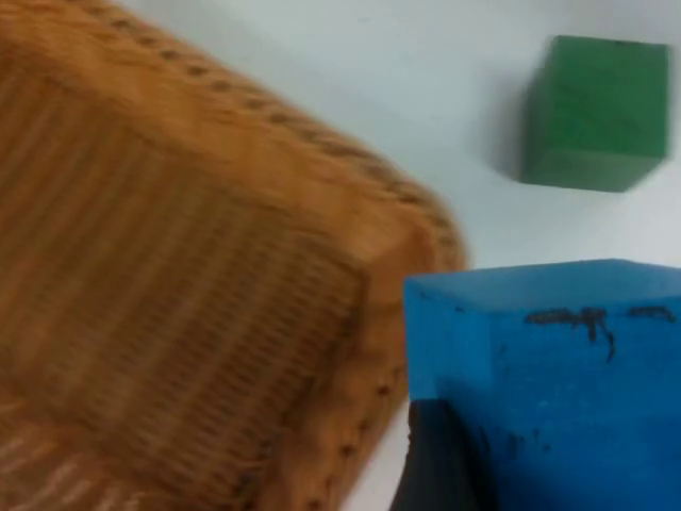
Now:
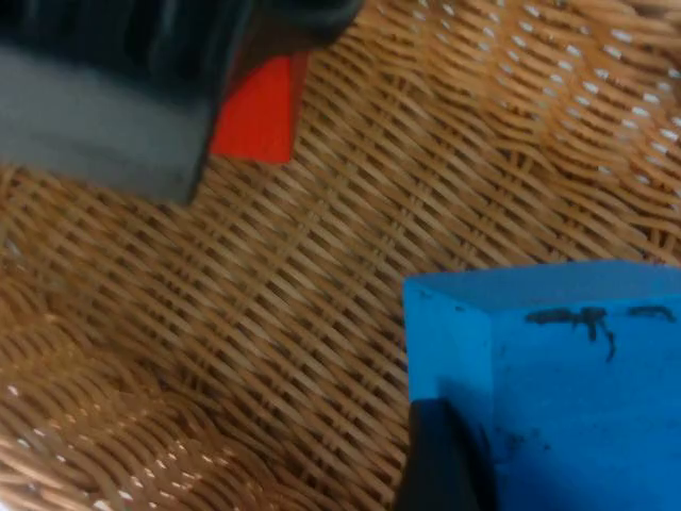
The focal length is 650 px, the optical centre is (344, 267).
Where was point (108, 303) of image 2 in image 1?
out of view
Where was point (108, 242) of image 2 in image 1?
out of view
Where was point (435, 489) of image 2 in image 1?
on the gripper
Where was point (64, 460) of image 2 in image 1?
out of view
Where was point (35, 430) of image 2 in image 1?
out of view
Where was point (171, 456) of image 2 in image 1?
out of view
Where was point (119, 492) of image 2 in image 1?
out of view
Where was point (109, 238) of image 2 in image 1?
out of view
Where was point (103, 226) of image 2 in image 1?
out of view
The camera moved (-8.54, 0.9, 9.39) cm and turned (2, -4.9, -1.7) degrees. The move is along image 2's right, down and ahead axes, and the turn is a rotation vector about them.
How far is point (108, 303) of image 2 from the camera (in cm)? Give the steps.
In image 1: out of view, so can't triangulate
Estimated depth ≈ 22.1 cm
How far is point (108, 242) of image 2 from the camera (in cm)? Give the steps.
In image 1: out of view, so can't triangulate
Estimated depth ≈ 22.6 cm
